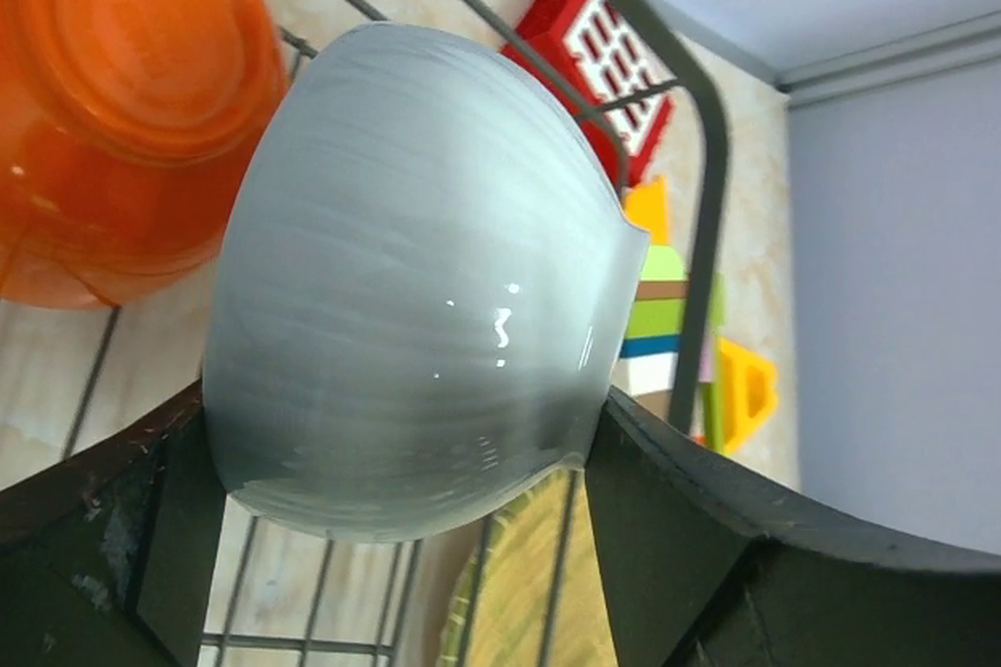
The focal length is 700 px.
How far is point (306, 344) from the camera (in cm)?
11.3
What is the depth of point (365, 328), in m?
0.111
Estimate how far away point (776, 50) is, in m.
0.562
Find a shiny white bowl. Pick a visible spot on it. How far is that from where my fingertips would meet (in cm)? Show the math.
Where the fingertips would meet: pixel (405, 401), depth: about 14.9 cm
Shiny white bowl: pixel (434, 254), depth: about 11.1 cm
Ahead = object depth - fingertip depth = 11.1 - 14.9 = -3.8 cm
Right of the fingertips: about 0.5 cm
Down from the fingertips: about -2.8 cm
Straight-line distance = sqrt(ahead^2 + right^2 + down^2) = sqrt((-3.8)^2 + 0.5^2 + (-2.8)^2) = 4.7 cm
